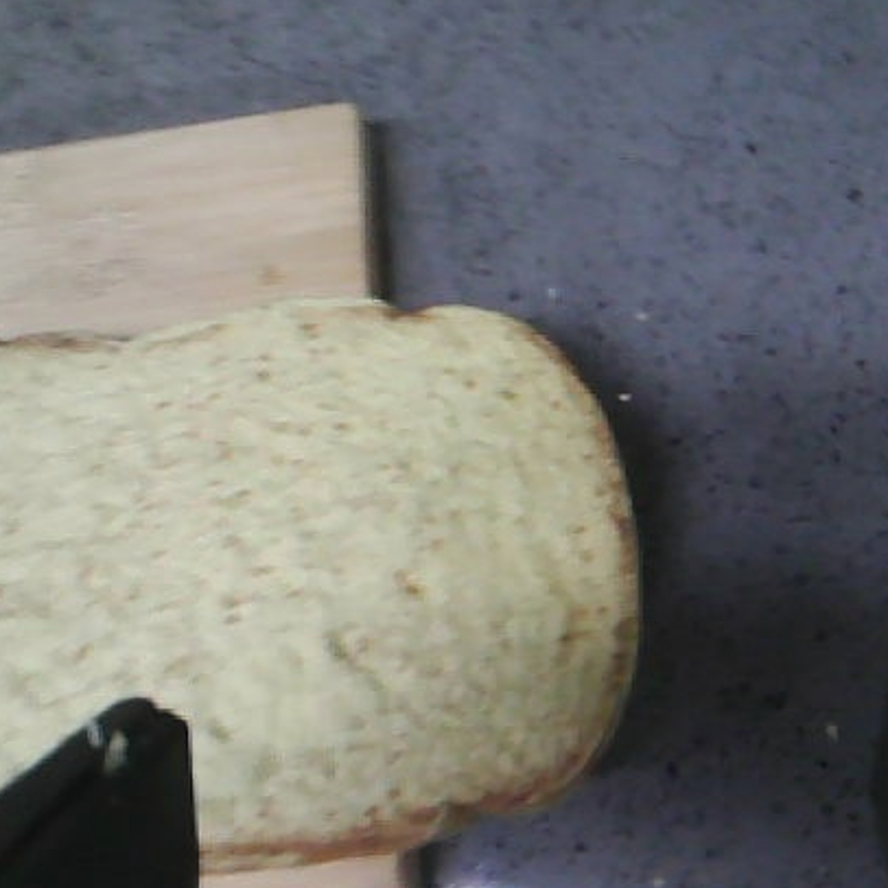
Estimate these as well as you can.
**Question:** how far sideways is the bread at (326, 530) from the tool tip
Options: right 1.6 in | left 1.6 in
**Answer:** left 1.6 in

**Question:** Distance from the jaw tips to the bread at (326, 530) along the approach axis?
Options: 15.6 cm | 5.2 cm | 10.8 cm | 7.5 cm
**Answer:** 10.8 cm

